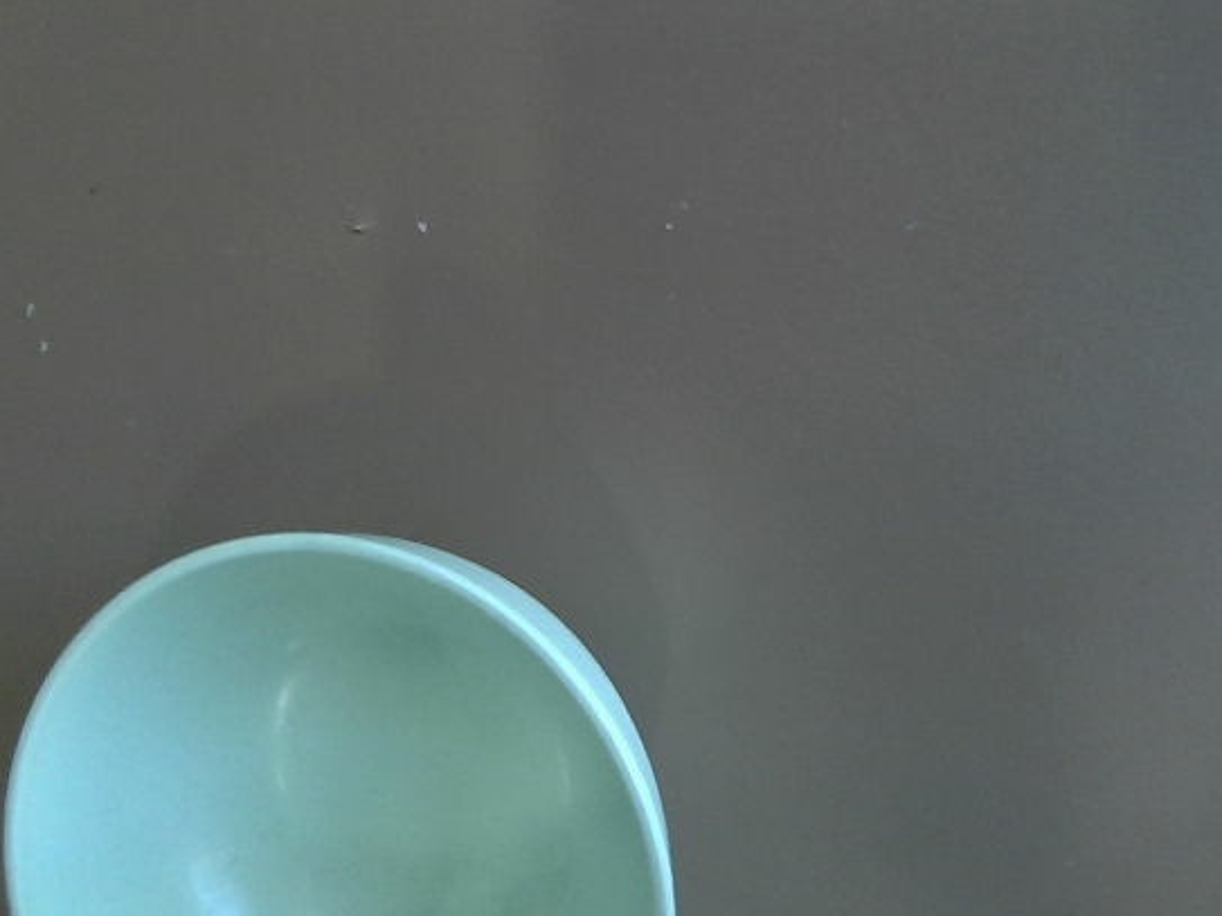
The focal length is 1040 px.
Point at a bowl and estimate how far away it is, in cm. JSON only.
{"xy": [302, 723], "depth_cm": 24.9}
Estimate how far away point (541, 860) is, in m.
0.241
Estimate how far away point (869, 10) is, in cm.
22.3
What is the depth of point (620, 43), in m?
0.233
